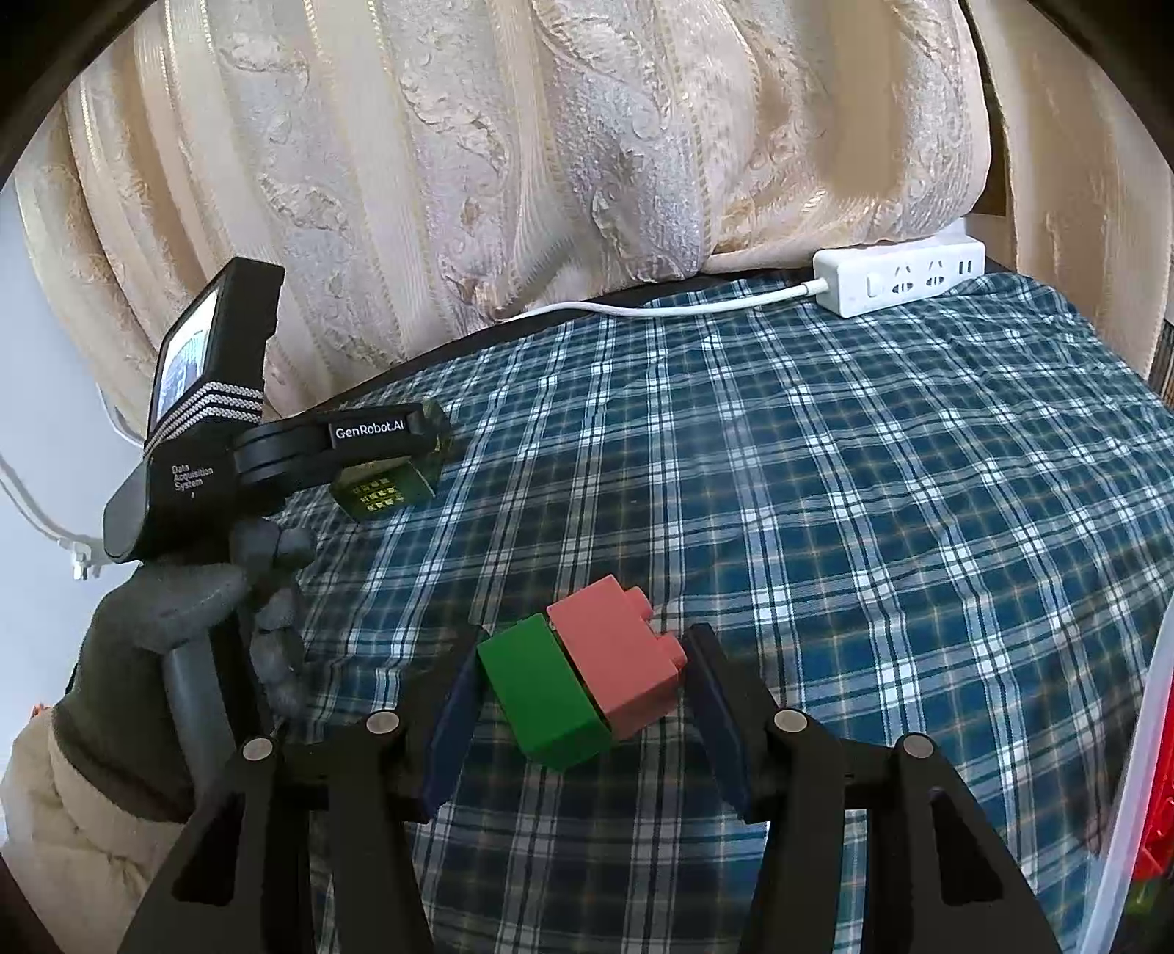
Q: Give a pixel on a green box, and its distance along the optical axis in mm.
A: (x=389, y=485), 244mm
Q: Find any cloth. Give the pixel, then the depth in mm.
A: (x=844, y=514), 160mm
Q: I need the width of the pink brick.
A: 20mm.
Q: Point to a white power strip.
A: (x=899, y=283)
